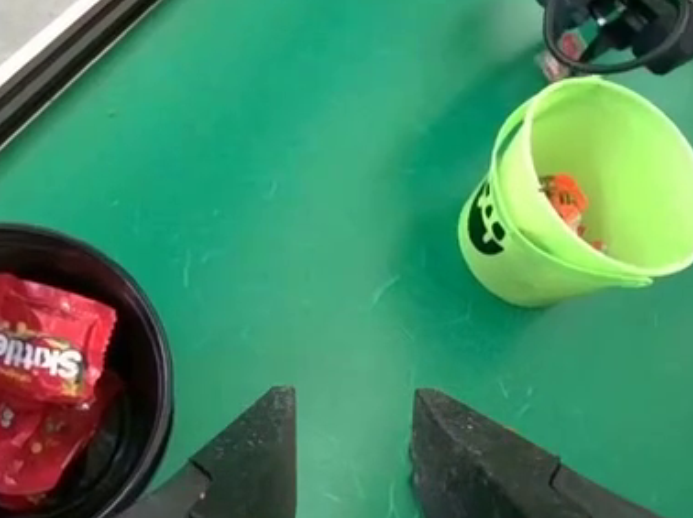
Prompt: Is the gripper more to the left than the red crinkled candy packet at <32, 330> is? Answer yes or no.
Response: No.

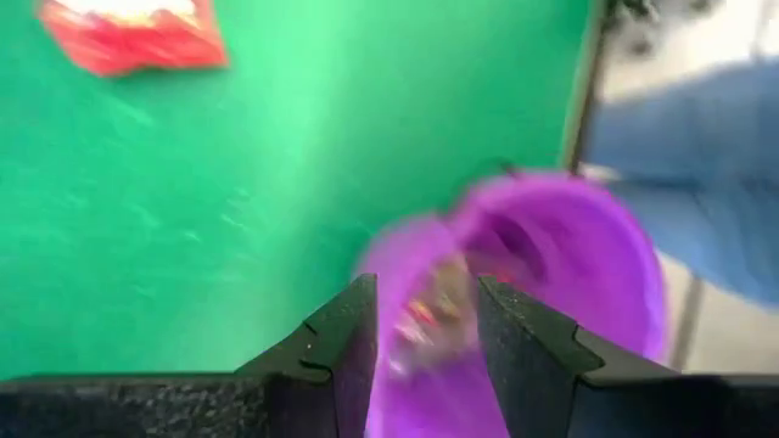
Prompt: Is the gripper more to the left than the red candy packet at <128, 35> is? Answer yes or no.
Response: No.

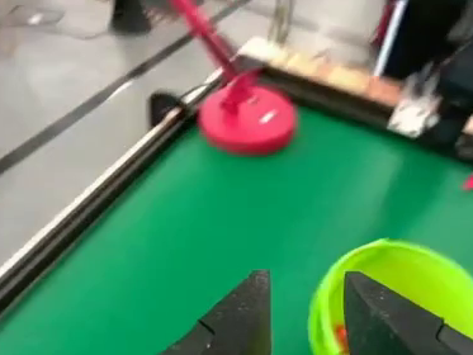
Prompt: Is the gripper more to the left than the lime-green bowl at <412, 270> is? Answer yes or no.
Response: Yes.

